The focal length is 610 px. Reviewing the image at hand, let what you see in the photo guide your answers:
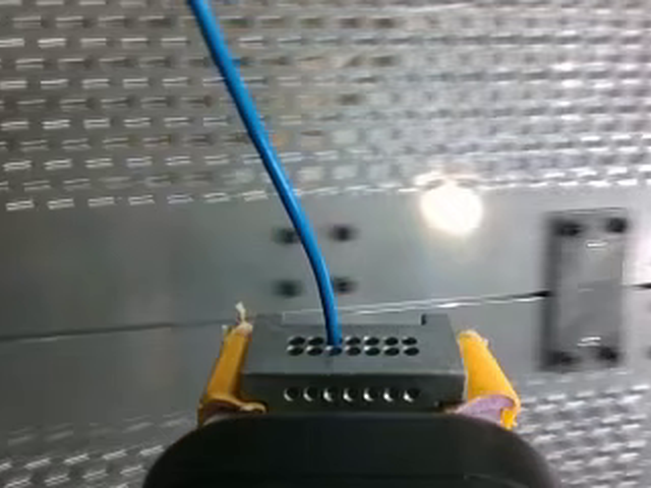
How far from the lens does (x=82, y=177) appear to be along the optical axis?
325 millimetres

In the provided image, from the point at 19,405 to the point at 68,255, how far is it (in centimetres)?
8.6

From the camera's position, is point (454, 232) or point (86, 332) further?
point (454, 232)

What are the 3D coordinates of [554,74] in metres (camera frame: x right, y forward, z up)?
(0.133, 0.357, 0.099)

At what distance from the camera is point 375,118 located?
1.130ft

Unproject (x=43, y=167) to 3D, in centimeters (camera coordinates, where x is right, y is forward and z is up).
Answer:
(-14.4, 32.2, 3.9)

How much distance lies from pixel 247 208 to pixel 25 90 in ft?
0.407

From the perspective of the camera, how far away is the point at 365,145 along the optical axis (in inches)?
13.58

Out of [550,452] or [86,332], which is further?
[550,452]

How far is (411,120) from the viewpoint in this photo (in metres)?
0.348

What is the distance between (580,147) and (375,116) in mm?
127

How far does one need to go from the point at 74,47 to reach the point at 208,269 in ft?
0.429

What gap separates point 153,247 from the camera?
33.4 centimetres

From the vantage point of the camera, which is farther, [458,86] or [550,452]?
[550,452]

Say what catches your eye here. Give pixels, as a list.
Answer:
- blue cable [261,153]
- connector [354,358]

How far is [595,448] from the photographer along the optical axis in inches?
15.39

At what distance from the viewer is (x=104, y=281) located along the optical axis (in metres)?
0.332

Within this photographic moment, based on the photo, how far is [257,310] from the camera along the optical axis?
34.6cm
